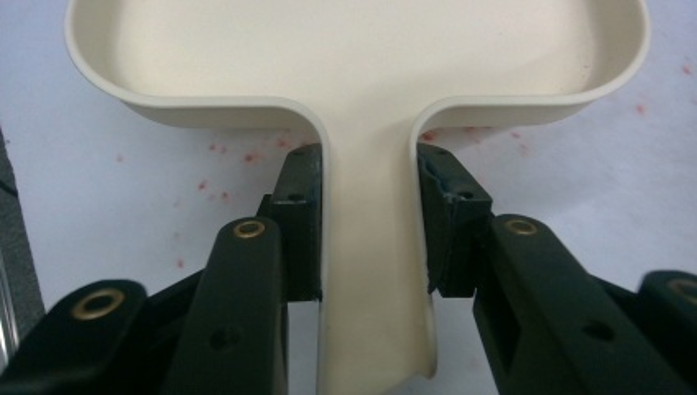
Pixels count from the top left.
How much extra depth does the desk @ (122,190) have over the point at (492,341), in millimetres? A rough figure will do. It may not be in the frame, in which case answer missing.
86

